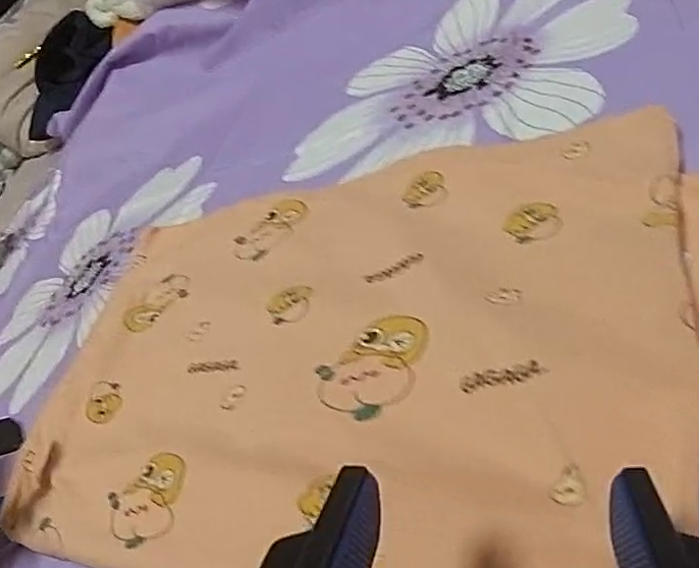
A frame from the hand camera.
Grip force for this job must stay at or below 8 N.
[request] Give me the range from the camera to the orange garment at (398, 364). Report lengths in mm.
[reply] That's 247 mm.
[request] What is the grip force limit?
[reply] The grip force limit is 8 N.
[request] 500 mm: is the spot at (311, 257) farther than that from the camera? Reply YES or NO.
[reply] NO.
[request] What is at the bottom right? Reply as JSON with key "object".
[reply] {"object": "dark gripper finger"}
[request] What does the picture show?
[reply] A peach-orange cloth printed with cartoon characters lies on purple floral fabric, with dark gripper fingers in the foreground.
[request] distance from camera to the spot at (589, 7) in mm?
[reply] I'd say 388 mm.
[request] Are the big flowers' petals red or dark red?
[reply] Neither; the petals are white.
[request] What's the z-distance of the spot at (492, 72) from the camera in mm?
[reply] Roughly 396 mm from the viewpoint.
